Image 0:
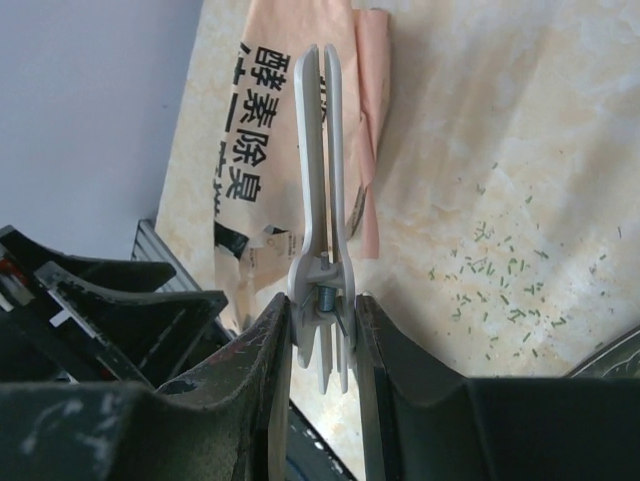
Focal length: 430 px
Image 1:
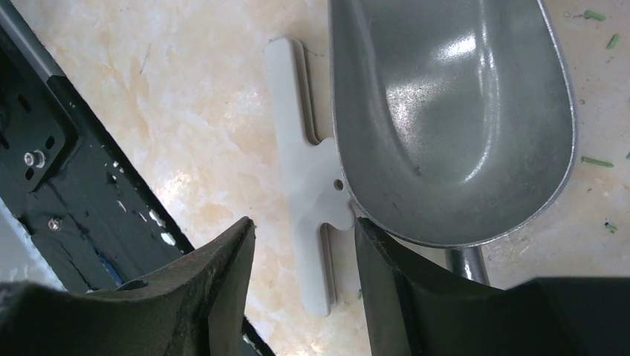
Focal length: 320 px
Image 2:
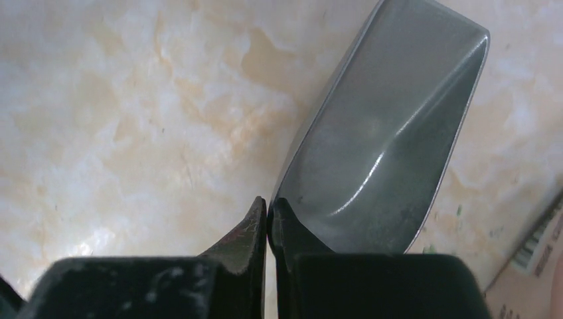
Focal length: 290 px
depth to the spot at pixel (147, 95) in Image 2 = 17.9 centimeters
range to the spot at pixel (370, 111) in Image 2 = 17.1 centimeters
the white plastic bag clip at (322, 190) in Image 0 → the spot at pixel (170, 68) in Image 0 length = 63.9 centimeters
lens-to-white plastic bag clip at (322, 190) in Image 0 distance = 13.4 centimeters
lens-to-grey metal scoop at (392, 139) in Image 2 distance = 17.5 centimeters
